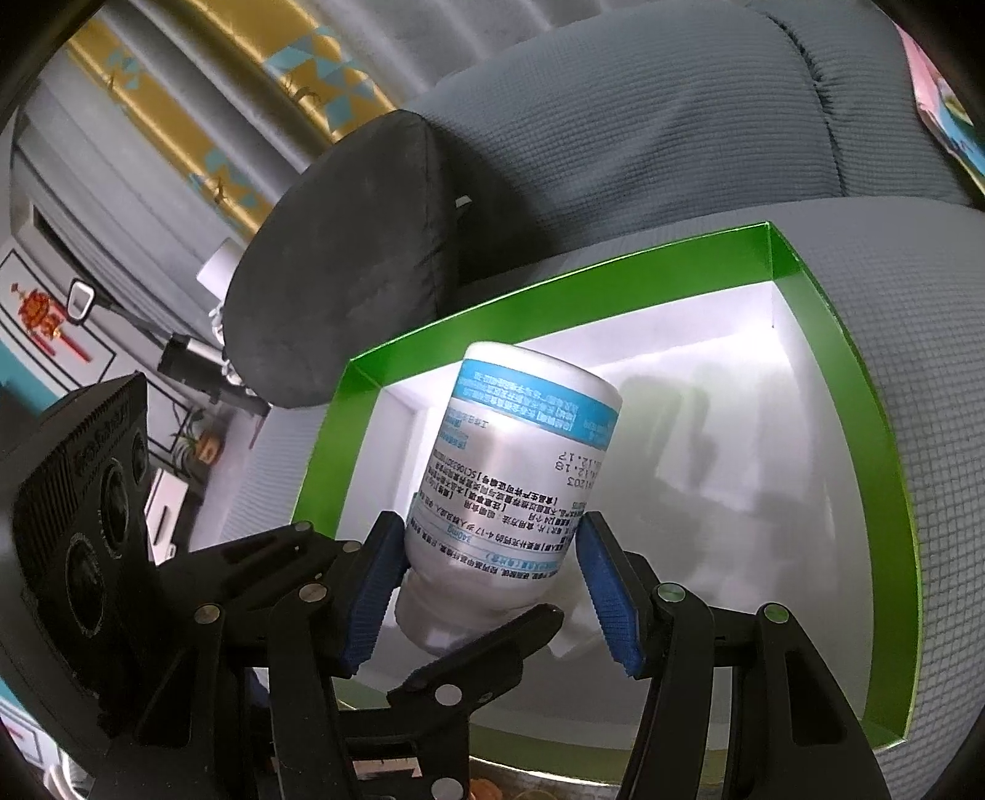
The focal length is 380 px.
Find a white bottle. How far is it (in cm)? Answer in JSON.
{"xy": [522, 480], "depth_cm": 9.3}
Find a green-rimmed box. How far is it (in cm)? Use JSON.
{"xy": [554, 295], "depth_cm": 17.7}
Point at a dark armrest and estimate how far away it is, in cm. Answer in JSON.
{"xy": [344, 258], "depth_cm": 26.2}
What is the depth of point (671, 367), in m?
0.179
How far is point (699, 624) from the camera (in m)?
0.061
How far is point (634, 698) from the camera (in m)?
0.115
